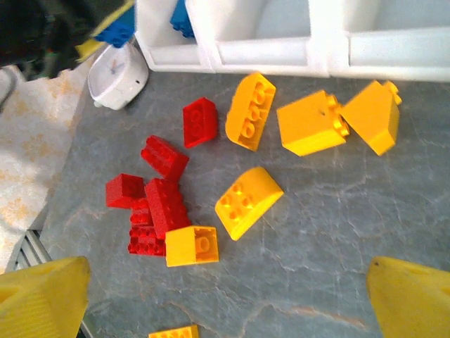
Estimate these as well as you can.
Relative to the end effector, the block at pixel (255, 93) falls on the right.
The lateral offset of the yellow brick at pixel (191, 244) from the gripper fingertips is three centimetres to the left.
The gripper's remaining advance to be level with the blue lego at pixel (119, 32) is twenty-two centimetres.
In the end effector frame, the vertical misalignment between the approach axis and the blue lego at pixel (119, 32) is seven centimetres up.
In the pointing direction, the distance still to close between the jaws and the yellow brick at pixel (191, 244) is twelve centimetres.
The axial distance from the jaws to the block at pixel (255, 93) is eighteen centimetres.
